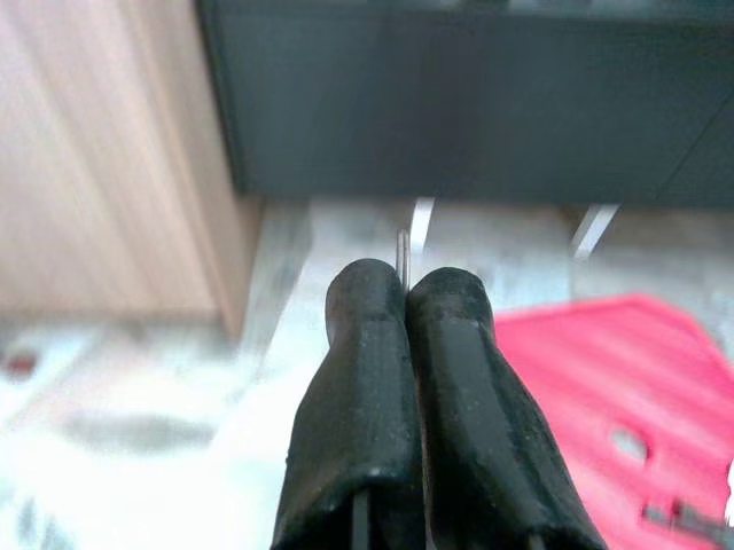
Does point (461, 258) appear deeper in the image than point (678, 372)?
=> Yes.
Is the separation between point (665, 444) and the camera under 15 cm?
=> No.
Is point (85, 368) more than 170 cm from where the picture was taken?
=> No.
